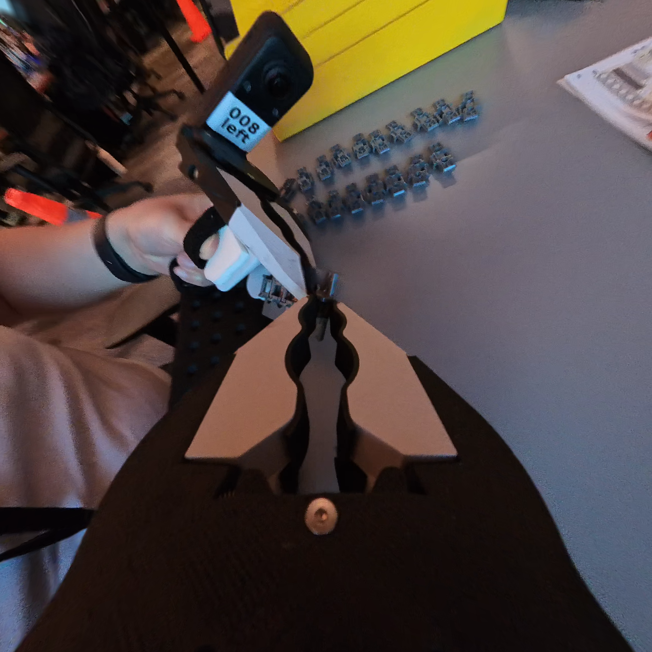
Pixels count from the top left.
The distance from the camera to the spot at (96, 347) is 1.56 metres.
The distance from the camera to the spot at (164, 168) comes out to 2.24 metres.
The spot at (105, 476) has a depth from the camera of 0.22 metres.
Checking the spot at (361, 6) against the spot at (176, 31), the one with less depth is the spot at (361, 6).
Comparing the spot at (103, 198) with the spot at (346, 553), the nearer to the camera is the spot at (346, 553).
The vector from the spot at (346, 553) to the spot at (361, 6) has a length of 0.39 metres.
